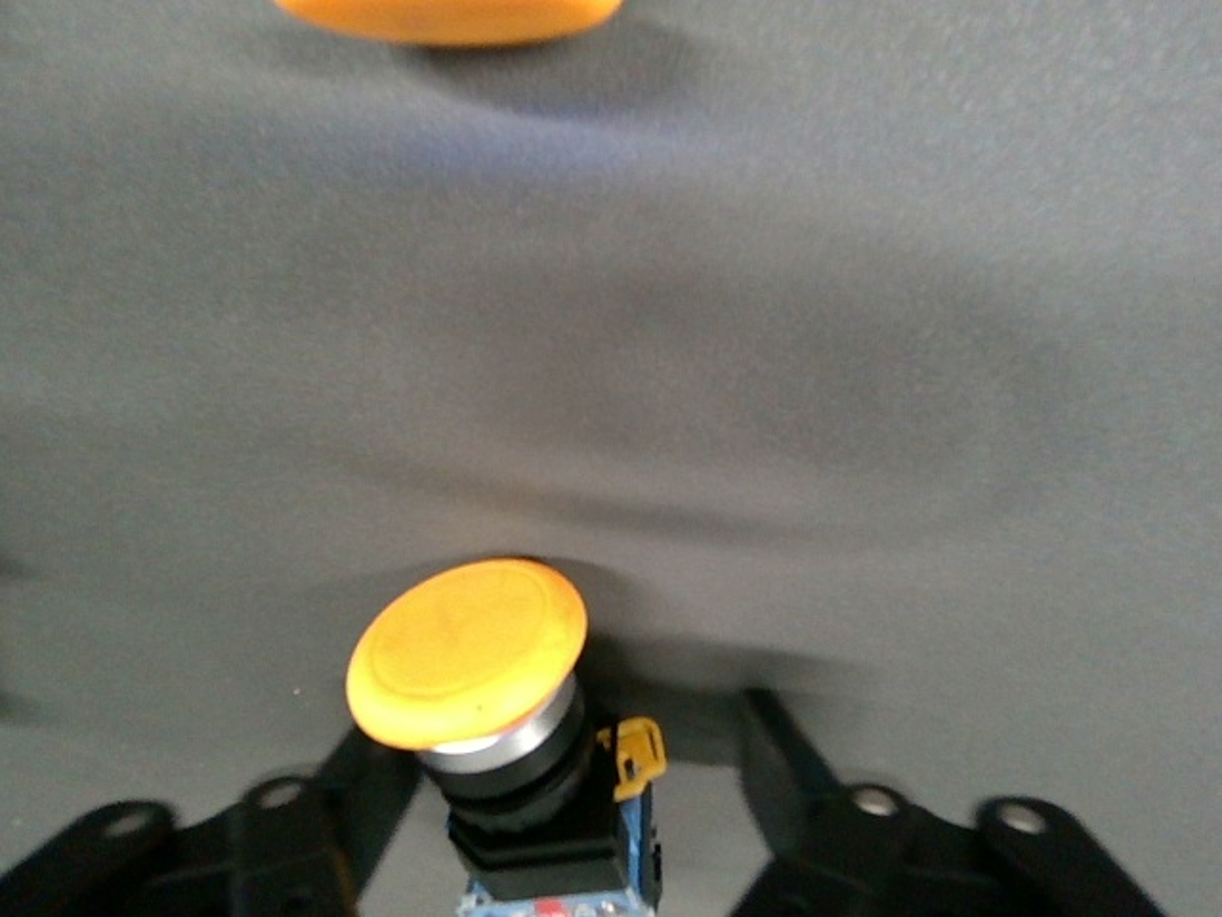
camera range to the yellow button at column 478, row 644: 12 cm
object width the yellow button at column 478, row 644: 4 cm
